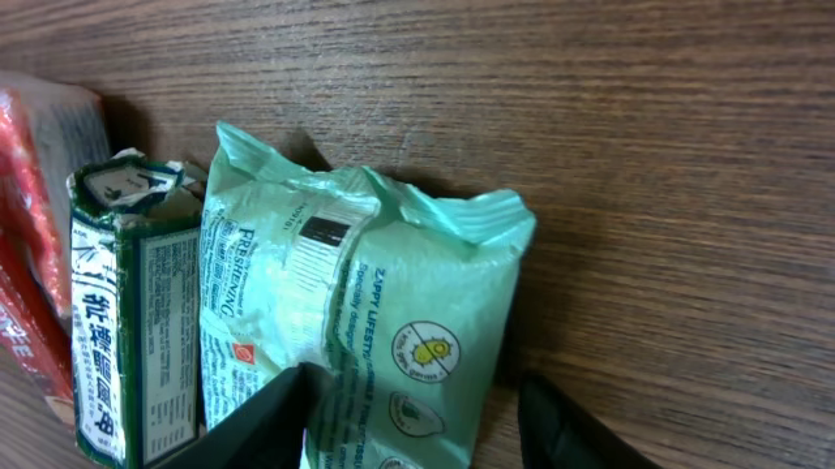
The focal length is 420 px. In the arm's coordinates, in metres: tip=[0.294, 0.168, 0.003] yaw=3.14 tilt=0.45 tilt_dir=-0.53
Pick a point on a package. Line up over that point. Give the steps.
Package: at (54, 137)
Going straight down, the gripper lands at: (412, 388)
Error right in the image ≈ -0.114 m
Error up in the image ≈ 0.056 m
Image right, in the arm's axes = (cos(yaw), sin(yaw)) = (cos(3.14), sin(3.14)) = (-1.000, 0.002)
Image up, in the arm's axes = (-sin(yaw), cos(yaw)) = (-0.002, -1.000)
Move = error right · image right + error up · image up = -0.114 · (-1.000, 0.002) + 0.056 · (-0.002, -1.000) = (0.114, -0.056) m
Target = tip + move = (0.294, 0.168) + (0.114, -0.056) = (0.408, 0.112) m
Length of the move = √(0.114² + (-0.056)²) = 0.127 m
Lined up to begin with (within 0.02 m)? 0.127 ≥ 0.02, so no
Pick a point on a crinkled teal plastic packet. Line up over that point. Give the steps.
Crinkled teal plastic packet: at (360, 271)
Going straight down, the gripper lands at: (412, 388)
Error right in the image ≈ -0.006 m
Error up in the image ≈ 0.030 m
Image right, in the arm's axes = (cos(yaw), sin(yaw)) = (cos(3.14), sin(3.14)) = (-1.000, 0.002)
Image up, in the arm's axes = (-sin(yaw), cos(yaw)) = (-0.002, -1.000)
Move = error right · image right + error up · image up = -0.006 · (-1.000, 0.002) + 0.030 · (-0.002, -1.000) = (0.006, -0.030) m
Target = tip + move = (0.294, 0.168) + (0.006, -0.030) = (0.300, 0.138) m
Length of the move = √(0.006² + (-0.030)²) = 0.031 m
Lined up to begin with (within 0.02 m)? 0.031 ≥ 0.02, so no
